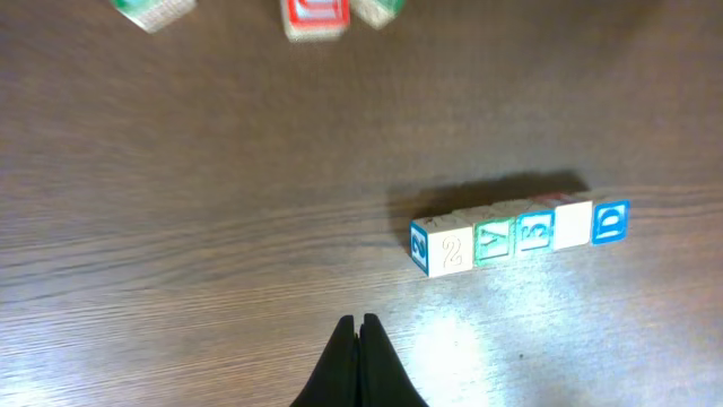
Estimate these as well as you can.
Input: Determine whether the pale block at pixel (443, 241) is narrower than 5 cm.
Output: yes
